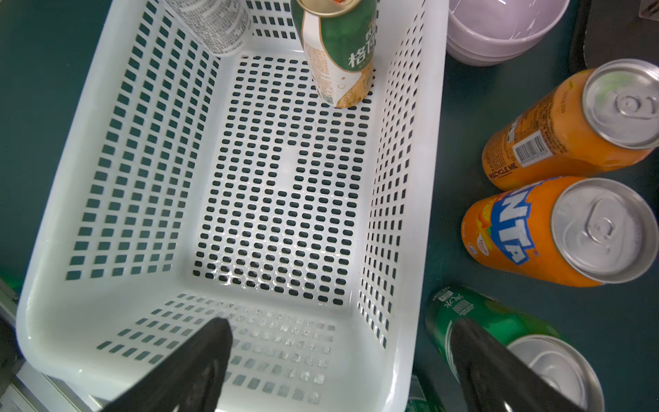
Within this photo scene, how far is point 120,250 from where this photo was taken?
0.20m

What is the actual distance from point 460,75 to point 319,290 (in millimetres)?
287

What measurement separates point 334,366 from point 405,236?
112mm

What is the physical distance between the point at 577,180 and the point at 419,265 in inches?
4.20

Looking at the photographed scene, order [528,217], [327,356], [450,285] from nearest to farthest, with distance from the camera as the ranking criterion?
[528,217]
[327,356]
[450,285]

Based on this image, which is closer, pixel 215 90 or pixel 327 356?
pixel 327 356

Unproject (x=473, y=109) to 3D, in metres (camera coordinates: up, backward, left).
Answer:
(0.101, -0.270, -0.163)

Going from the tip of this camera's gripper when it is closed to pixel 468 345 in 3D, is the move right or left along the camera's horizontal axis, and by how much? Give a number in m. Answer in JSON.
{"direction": "right", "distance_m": 0.048}

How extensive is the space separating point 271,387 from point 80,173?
0.669 feet

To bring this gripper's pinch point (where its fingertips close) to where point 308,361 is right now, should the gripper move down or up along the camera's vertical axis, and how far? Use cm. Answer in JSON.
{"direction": "down", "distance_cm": 6.7}

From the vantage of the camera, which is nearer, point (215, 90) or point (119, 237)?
point (119, 237)

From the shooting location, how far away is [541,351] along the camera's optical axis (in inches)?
5.06

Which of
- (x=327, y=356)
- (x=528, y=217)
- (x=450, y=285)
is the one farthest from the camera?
(x=450, y=285)

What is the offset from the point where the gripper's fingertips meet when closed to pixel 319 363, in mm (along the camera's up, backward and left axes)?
(-67, -86, 13)

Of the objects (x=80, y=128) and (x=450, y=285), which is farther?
(x=450, y=285)

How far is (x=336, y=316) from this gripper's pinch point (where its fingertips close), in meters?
0.16

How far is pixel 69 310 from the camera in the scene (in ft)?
0.57

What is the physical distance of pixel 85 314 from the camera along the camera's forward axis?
0.18m

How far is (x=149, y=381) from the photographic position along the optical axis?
63 mm

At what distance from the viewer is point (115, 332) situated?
0.18 metres

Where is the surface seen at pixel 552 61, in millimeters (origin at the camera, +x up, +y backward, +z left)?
(154, -271, -256)

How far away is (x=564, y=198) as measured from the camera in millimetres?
139

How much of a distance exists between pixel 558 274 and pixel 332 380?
0.534ft

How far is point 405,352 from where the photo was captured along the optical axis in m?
0.14

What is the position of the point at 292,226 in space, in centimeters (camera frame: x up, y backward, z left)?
(-2.6, -26.0, 4.7)

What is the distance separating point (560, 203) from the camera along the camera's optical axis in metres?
0.14

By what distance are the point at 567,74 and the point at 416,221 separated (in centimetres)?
28.9
